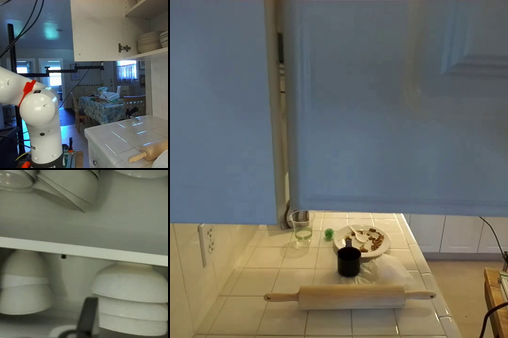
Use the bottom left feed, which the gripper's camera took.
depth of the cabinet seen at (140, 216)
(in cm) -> Depth: 79.0 cm.
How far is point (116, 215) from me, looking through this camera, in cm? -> About 80.3 cm.
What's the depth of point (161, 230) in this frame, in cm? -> 77.9 cm from the camera.
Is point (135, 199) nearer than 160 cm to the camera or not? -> yes
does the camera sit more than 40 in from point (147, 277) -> no
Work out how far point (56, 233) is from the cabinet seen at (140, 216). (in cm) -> That's roughly 24.5 cm.
